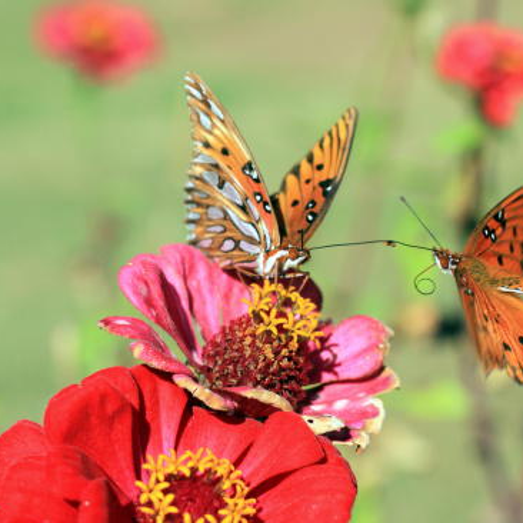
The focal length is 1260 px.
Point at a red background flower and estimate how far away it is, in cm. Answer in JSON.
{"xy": [497, 67], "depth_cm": 47.4}
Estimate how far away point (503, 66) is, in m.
0.475
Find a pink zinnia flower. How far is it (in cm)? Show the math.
Location: (255, 345)
Edge pixels: (120, 285), (383, 407)
Span in the image = √((383 - 120)² + (407 - 285)²) = 290 px
Physical span ≈ 6.4 cm
Distance = focal length × physical span / span in the image = 1260 × 6.4 / 290 = 27.8 cm
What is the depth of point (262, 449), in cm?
24.8
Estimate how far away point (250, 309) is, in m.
0.280
